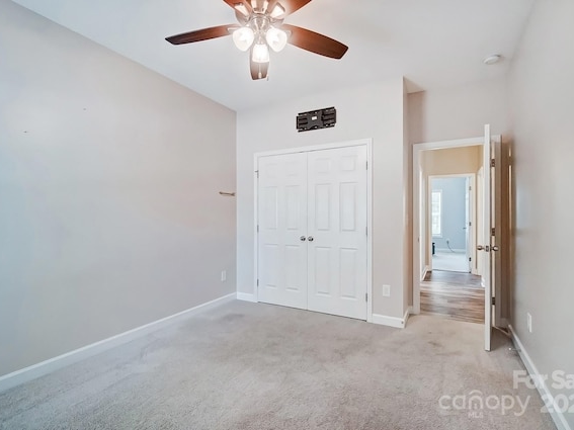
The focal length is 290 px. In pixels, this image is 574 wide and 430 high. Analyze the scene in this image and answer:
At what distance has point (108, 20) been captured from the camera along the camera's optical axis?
87.8 inches

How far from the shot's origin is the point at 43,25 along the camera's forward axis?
2199 millimetres

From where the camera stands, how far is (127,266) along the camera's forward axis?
8.98 ft

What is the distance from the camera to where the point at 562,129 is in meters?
1.55

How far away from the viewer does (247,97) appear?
362 centimetres

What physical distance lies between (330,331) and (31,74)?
330 centimetres

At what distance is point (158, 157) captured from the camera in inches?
119

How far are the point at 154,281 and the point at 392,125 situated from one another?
3004 millimetres

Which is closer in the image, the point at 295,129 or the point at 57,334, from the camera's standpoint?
the point at 57,334

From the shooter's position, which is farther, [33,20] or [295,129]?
[295,129]

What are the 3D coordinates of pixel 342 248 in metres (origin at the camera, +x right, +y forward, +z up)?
(0.66, 3.37, -0.39)

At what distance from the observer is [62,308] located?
2289 mm

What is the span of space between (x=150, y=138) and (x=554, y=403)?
370cm

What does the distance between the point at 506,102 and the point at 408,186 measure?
128 cm

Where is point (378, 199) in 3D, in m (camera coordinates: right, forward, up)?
(1.01, 3.16, 0.17)

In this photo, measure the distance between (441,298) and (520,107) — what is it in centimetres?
270

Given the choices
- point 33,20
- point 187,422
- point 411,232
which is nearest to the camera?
point 187,422

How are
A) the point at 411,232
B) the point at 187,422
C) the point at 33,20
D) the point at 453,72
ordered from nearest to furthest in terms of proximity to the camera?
the point at 187,422, the point at 33,20, the point at 453,72, the point at 411,232

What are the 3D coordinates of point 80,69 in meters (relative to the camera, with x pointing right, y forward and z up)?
(-1.70, 2.41, 1.20)

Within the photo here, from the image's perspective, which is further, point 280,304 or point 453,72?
point 280,304

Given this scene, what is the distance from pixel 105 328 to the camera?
101 inches

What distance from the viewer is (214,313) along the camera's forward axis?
11.4ft

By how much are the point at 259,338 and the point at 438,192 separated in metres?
9.12
